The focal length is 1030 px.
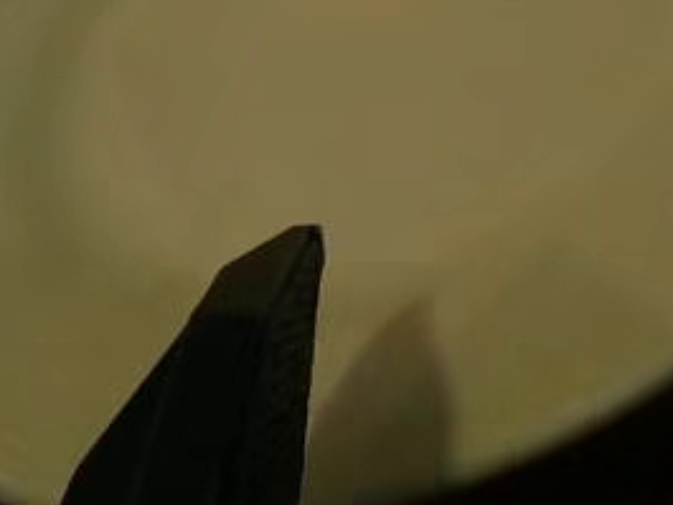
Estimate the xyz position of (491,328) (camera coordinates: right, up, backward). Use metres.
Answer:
(0.018, -0.009, -0.123)

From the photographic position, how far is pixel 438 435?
0.113 meters

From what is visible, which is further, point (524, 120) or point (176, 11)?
point (176, 11)

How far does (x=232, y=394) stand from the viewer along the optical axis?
0.264ft

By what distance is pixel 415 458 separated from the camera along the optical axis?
0.369 ft

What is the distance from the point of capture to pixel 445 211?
14.8 cm

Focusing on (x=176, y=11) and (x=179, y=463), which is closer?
(x=179, y=463)

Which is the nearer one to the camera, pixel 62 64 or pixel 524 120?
pixel 524 120

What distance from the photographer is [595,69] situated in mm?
147

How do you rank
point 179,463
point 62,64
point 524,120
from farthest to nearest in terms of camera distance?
1. point 62,64
2. point 524,120
3. point 179,463

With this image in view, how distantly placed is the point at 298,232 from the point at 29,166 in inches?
3.99

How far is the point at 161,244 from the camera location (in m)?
0.176

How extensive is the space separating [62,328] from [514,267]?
0.072 meters

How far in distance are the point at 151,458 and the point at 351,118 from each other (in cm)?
9.9

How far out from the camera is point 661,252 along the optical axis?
0.115m

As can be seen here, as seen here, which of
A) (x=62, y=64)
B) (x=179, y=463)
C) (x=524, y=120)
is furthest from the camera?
(x=62, y=64)

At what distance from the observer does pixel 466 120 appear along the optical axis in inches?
6.15

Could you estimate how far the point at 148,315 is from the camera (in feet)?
0.532

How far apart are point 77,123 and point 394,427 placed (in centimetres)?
11.0

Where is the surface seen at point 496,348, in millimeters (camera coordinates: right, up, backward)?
(18, -11, -119)

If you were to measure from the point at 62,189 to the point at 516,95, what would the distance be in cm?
8.6

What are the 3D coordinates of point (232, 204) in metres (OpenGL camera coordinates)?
(-0.017, 0.008, -0.172)
